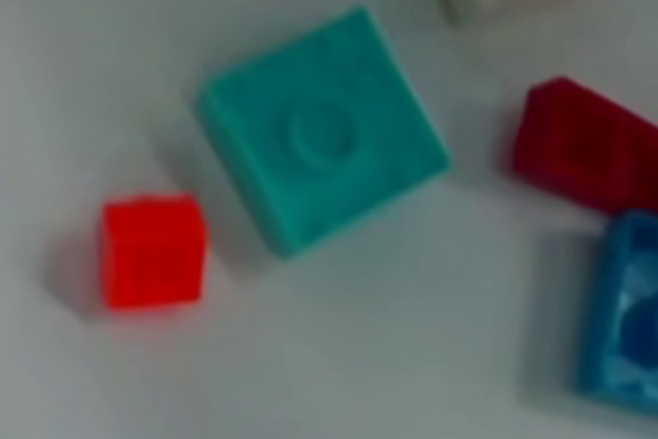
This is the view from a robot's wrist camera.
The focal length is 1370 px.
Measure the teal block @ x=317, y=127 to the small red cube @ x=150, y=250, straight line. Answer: Straight-line distance, the teal block to the small red cube: 3.7 centimetres.
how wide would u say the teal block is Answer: The breadth of the teal block is about 3.5 centimetres.
